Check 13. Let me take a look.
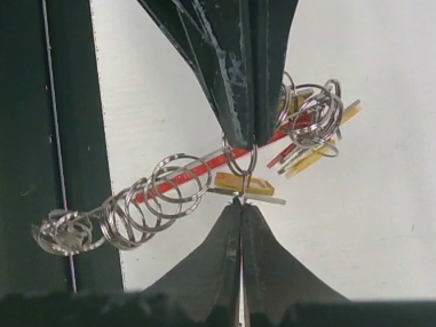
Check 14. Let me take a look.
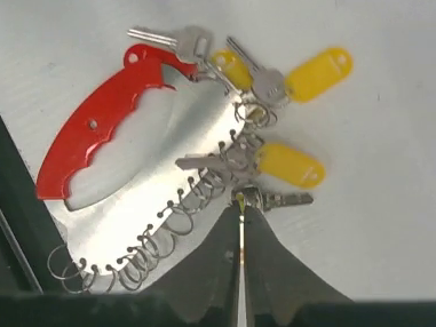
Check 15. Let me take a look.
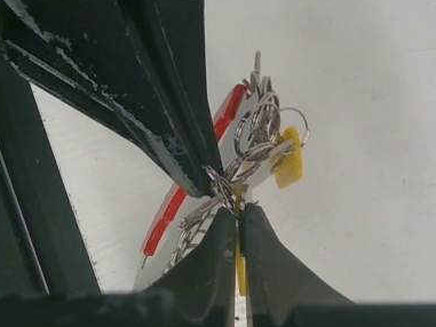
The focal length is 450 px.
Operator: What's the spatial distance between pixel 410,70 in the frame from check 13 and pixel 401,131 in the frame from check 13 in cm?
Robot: About 5.3 cm.
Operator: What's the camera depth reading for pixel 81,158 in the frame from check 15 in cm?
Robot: About 30.2 cm.
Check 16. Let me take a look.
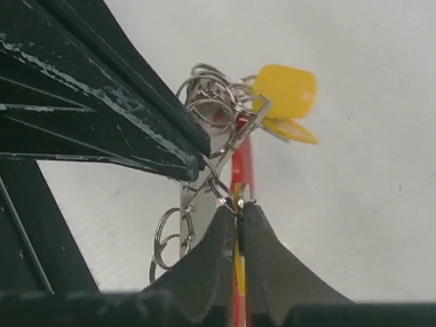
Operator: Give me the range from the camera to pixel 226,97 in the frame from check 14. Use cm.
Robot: About 28.5 cm.
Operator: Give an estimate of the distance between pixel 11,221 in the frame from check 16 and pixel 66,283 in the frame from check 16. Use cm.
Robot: About 6.6 cm.
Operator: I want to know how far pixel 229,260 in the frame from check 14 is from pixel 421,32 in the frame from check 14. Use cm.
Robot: About 24.7 cm.
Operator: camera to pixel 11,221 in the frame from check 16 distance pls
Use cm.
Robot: About 34.6 cm.
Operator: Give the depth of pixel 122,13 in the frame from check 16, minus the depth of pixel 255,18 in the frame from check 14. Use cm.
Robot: 10.7 cm.
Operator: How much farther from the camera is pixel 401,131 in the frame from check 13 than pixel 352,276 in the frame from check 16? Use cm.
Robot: 4.7 cm.
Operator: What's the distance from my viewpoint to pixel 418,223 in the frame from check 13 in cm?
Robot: About 34.1 cm.
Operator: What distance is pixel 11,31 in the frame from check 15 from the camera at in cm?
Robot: About 12.6 cm.
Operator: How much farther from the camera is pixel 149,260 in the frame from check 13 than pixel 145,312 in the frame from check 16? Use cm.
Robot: 29.0 cm.
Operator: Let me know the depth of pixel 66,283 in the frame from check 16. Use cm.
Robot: About 33.0 cm.
